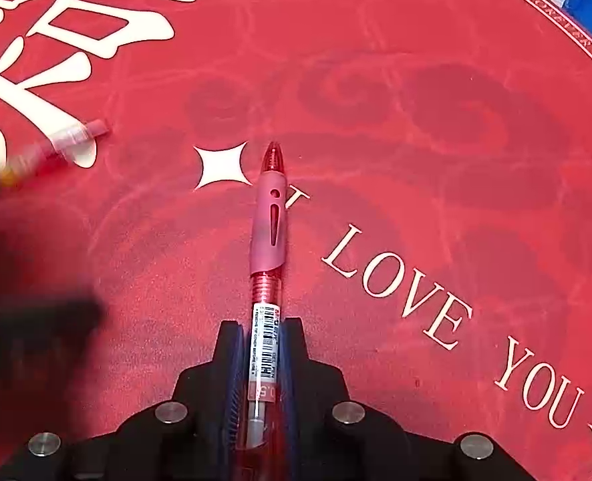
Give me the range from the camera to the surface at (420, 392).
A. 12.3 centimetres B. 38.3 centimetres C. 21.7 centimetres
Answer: A.
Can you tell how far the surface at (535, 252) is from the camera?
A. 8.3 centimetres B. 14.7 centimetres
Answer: B.
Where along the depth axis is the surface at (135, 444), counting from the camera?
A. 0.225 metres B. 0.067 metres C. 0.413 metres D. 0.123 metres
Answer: B.
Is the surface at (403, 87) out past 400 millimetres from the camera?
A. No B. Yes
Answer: A.
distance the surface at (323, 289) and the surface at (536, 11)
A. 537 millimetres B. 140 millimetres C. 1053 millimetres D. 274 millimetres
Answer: D.
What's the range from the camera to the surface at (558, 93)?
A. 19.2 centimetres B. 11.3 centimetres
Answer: A.
